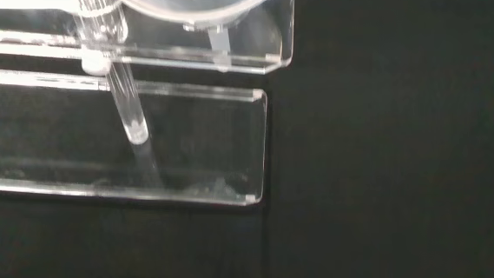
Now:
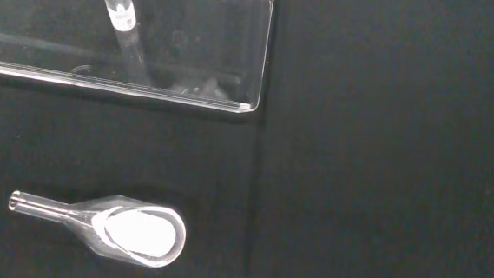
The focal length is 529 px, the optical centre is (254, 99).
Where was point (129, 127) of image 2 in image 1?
[148, 228]
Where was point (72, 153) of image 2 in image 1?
[98, 258]
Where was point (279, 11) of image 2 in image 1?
[273, 112]
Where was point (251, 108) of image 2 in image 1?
[256, 199]
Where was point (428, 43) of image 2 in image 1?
[407, 127]
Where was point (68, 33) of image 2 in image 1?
[89, 150]
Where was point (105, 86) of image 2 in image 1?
[124, 193]
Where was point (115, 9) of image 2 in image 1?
[130, 125]
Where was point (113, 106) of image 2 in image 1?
[132, 211]
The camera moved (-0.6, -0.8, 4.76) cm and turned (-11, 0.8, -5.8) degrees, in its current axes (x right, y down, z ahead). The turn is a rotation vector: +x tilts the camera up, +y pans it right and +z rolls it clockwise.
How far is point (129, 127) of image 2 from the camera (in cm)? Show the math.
Same point in image 1: (148, 228)
Lens distortion: small
With the camera's turn undone = (148, 228) rotated by (11, -0.8, 5.8) degrees = (136, 113)
Shift in y = 113 - 127 = -14 px
Pixels from centre = 113 - 99 = 14 px
Depth = (focal length × move down - pixels from centre × move ahead) / shift = (529 × (-0.8) - 14 × 4.76) / (-14) = (-423.2 - 66.64) / (-14) = -489.84 / (-14) = 35.0 cm
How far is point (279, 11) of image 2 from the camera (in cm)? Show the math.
Same point in image 1: (273, 112)
Lens distortion: small
With the camera's turn undone = (273, 112) rotated by (11, -0.8, 5.8) degrees = (270, 11)
Shift in x = 270 - 279 = -9 px, too small to triangulate
Depth ≈ 38.6 cm
